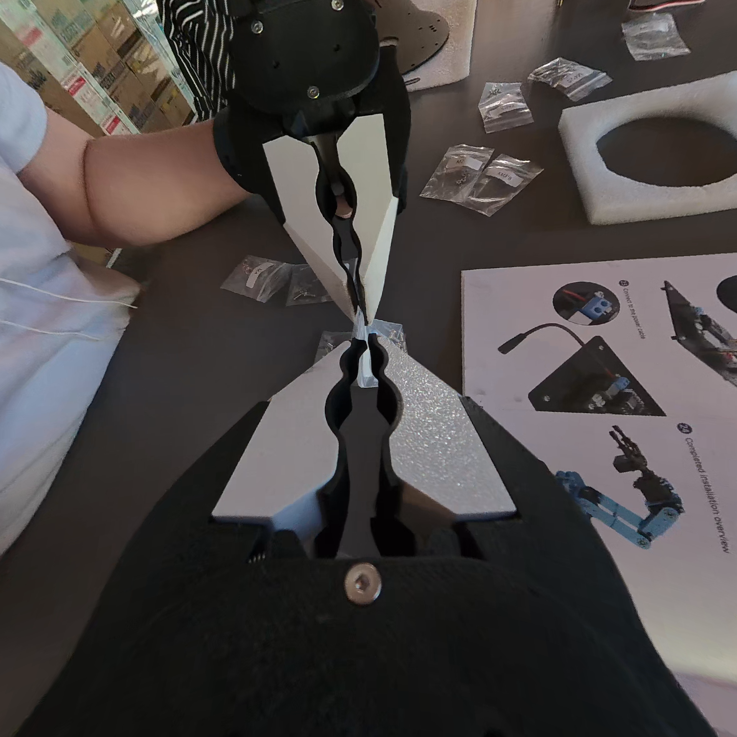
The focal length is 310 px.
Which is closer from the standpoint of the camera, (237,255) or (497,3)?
(237,255)

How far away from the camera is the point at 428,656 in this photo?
1.68 inches

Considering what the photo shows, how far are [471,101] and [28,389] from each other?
17.18 inches

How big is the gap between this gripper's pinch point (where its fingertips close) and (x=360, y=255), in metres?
0.045

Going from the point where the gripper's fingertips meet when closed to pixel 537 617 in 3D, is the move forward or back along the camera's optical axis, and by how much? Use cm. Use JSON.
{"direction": "back", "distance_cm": 10.7}

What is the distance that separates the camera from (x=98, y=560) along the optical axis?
190 mm

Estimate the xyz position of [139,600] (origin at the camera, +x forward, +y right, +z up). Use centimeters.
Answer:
(5.2, -3.8, -3.9)

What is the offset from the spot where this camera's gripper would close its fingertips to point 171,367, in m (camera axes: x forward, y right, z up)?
(0.091, -0.154, -0.012)

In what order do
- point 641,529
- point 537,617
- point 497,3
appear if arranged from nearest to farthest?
point 537,617 < point 641,529 < point 497,3

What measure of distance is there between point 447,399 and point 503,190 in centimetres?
22.7

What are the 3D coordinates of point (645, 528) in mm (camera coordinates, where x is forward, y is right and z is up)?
(127, 114, -66)

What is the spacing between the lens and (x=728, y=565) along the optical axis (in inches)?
4.59

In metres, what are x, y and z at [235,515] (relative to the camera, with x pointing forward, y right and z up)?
(0.064, -0.028, -0.031)

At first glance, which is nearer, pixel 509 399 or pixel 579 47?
pixel 509 399

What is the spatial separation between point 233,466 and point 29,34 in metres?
3.166

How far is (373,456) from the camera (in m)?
0.180

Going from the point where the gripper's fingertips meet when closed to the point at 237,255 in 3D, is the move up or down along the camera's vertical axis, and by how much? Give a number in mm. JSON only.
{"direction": "up", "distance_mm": 90}

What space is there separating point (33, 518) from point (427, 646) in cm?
30.0

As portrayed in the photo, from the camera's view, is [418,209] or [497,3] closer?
[418,209]

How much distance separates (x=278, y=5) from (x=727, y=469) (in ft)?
0.955

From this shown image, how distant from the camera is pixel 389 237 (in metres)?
0.158

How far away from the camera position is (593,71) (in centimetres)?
27.6

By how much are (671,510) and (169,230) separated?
0.420 metres

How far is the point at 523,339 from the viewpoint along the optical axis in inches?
7.39

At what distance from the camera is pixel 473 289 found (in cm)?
21.3

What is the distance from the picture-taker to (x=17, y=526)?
207 millimetres

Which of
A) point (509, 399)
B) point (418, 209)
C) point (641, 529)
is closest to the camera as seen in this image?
point (641, 529)
